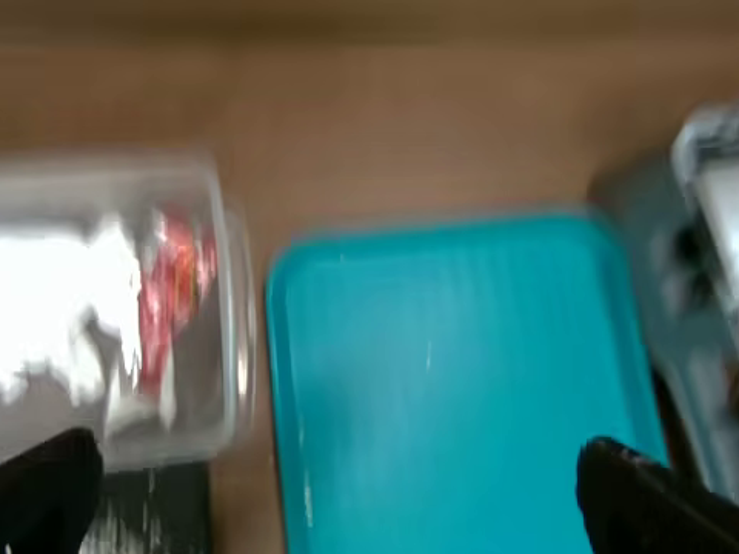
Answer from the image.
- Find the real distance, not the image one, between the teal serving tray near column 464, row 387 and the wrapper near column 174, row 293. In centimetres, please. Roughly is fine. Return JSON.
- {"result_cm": 24}
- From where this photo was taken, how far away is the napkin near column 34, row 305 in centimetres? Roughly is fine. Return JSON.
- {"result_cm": 35}
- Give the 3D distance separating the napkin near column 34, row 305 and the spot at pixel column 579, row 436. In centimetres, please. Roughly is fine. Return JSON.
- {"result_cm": 44}
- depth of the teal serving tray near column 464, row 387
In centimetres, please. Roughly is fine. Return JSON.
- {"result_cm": 42}
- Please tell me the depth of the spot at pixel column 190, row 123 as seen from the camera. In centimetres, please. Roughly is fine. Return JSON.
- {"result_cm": 44}
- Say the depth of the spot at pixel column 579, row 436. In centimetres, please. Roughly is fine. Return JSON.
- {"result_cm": 42}
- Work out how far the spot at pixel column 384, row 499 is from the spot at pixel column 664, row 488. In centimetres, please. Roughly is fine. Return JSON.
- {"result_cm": 35}
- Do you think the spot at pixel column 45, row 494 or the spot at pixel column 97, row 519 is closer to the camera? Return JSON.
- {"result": "spot at pixel column 45, row 494"}
